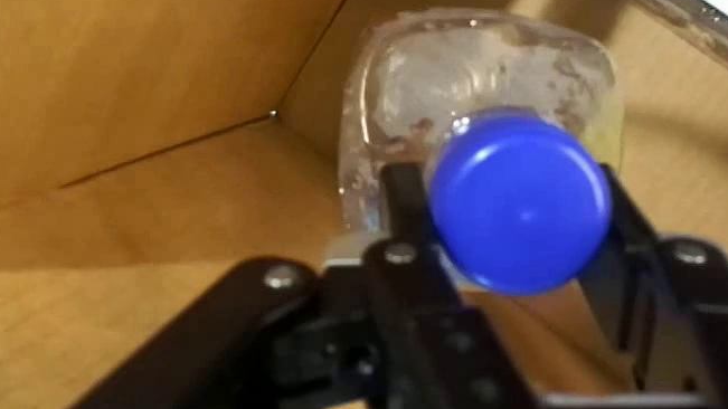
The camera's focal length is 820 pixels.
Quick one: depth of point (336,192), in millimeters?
355 millimeters
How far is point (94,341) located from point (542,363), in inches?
8.0 inches
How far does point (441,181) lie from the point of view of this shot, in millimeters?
142 millimeters
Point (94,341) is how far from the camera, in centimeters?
19.5 centimeters
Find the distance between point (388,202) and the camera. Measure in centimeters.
15.5 centimeters
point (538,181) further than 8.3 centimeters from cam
yes
